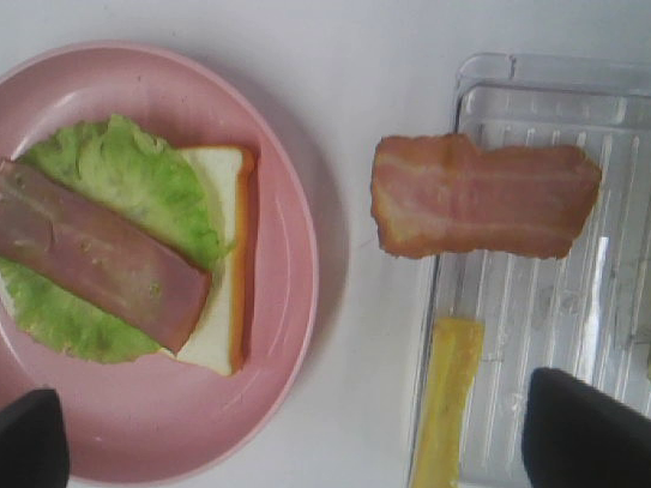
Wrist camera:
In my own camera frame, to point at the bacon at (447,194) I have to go up.
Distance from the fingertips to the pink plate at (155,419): 214 mm.
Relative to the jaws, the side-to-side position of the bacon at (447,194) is 64 mm right.
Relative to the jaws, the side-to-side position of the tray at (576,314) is 143 mm right.
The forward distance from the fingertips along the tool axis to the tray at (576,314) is 157 mm.
